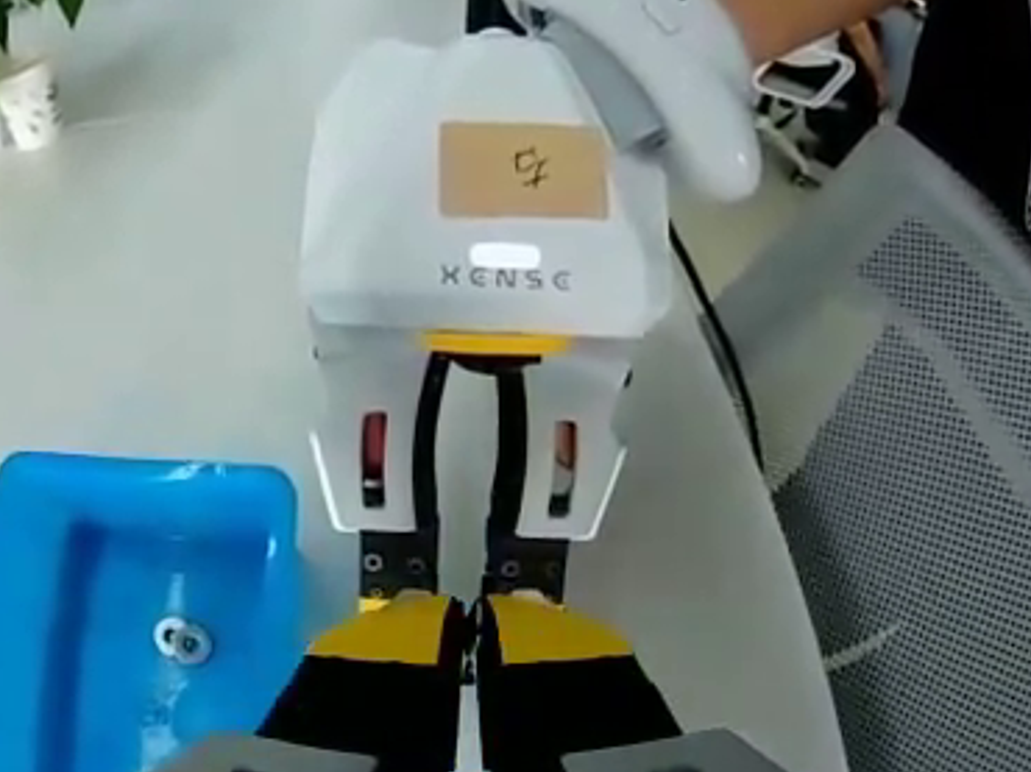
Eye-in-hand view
1. The tan label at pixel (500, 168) stays put; if you carried the blue container at pixel (98, 550) there, would you move it right or left across the image?
right
2. As the frame is displayed, does the blue container at pixel (98, 550) sit down or up from the tan label?
down
3. quick depth q: does the blue container at pixel (98, 550) need to go farther from the cam or closer to the cam to get to the tan label?
closer
